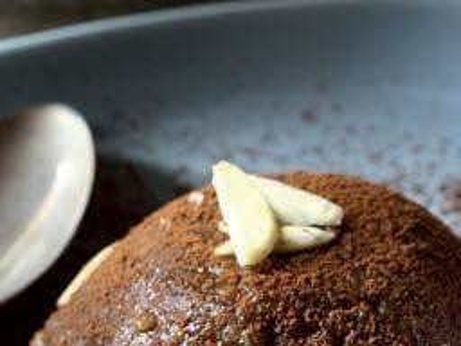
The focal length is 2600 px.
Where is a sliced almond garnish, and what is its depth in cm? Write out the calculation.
Pixel: (290, 240)
Edge pixels: (216, 249), (335, 235)
Size in the image = √((335 - 216)² + (249 - 235)²) = 120 px
Real size ≈ 1.7 cm
Distance from the camera = focal length × real size / size in the image = 2600 × 1.7 / 120 = 36.8 cm
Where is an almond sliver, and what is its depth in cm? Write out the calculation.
Pixel: (244, 213)
Edge pixels: (224, 163), (262, 260)
Size in the image = √((262 - 224)² + (260 - 163)²) = 104 px
Real size ≈ 1.4 cm
Distance from the camera = focal length × real size / size in the image = 2600 × 1.4 / 104 = 35.0 cm
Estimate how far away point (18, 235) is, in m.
0.422
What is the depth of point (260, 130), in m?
0.441
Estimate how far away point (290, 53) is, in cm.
44.8
